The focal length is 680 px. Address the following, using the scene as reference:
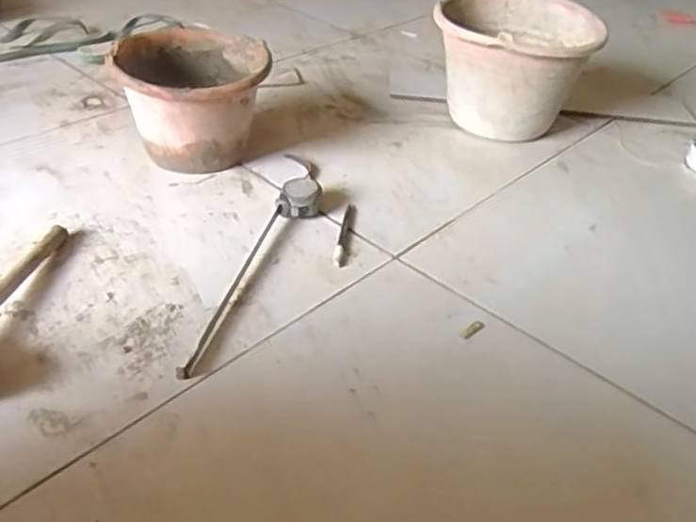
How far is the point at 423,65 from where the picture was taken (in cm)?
161.9

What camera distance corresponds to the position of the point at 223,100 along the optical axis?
98.4 cm

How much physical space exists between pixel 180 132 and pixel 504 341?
566 millimetres

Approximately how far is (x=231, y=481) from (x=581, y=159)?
36.05 inches

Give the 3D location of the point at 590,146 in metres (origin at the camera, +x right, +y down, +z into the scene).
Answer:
(0.463, -0.219, 1.307)

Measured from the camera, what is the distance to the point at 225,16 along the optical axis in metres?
1.837

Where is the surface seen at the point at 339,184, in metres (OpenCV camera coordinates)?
(-0.014, -0.123, 1.098)

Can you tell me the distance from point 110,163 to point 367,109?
0.510 m

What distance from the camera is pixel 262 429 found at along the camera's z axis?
68.8 cm

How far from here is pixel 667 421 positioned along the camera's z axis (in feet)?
2.428

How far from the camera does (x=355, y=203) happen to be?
1.057m

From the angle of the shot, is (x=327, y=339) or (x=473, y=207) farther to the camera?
(x=473, y=207)

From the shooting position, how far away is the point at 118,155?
1.120m

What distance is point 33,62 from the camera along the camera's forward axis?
1443 millimetres

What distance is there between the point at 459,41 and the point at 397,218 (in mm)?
365

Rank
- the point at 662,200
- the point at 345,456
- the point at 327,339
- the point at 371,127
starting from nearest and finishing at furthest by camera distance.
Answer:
the point at 345,456 → the point at 327,339 → the point at 662,200 → the point at 371,127

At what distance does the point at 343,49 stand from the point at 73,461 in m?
1.227

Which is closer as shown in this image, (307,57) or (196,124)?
(196,124)

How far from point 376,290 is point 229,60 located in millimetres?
535

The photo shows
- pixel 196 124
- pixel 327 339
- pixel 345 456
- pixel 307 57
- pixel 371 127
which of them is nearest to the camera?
pixel 345 456

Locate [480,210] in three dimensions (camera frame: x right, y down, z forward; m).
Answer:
(0.206, -0.078, 1.060)

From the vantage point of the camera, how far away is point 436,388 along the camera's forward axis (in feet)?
2.471

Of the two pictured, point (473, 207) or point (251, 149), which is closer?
point (473, 207)
